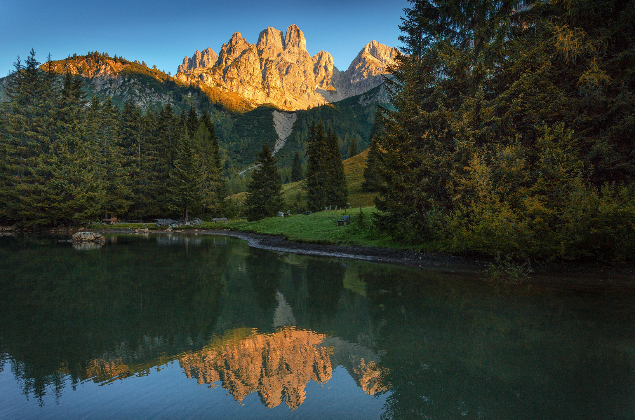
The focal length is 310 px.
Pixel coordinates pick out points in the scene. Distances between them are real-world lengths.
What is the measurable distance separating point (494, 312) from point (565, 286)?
5.57 m

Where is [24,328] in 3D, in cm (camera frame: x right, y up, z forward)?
(-848, -342, 905)

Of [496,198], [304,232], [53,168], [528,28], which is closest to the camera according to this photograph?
[496,198]

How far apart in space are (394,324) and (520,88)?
14934mm

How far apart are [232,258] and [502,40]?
74.1 feet

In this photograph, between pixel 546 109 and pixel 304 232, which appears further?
pixel 304 232

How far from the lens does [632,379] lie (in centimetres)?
604

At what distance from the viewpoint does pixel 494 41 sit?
59.2 ft

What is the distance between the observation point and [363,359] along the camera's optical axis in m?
7.27

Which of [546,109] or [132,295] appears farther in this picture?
[546,109]

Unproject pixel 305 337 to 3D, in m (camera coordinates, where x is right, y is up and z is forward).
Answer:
(-0.34, -3.53, 8.66)

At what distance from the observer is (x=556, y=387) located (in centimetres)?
580

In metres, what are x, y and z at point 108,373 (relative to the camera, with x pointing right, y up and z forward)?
(-4.37, -3.43, 6.55)

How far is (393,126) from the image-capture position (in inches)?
868

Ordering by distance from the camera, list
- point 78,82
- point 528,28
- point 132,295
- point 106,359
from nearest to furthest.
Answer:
1. point 106,359
2. point 132,295
3. point 528,28
4. point 78,82

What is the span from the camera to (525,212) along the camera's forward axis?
47.8 feet

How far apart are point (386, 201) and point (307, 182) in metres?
36.3

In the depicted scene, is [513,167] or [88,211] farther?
[88,211]

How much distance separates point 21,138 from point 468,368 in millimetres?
67103

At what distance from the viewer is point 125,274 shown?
56.5 feet

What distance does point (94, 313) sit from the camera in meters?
10.6

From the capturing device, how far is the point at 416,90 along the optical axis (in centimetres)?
2147

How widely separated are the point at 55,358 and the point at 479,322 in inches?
439
